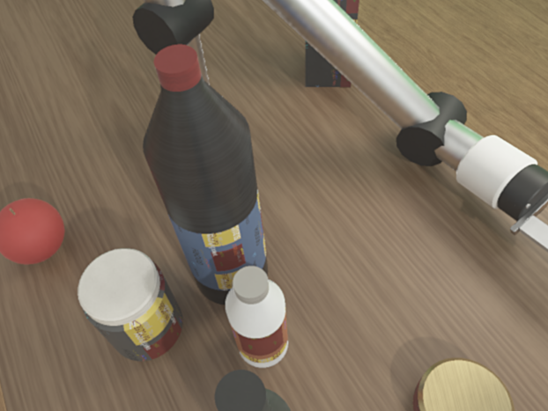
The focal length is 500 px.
> Report the depth value at the spot at x=427, y=320.
54.5 cm.
> Is the can at pixel x=463, y=407 less than 70 cm from the camera?
Yes.
> 20 cm — is the spot at x=377, y=339 closer than that to the camera?
No.
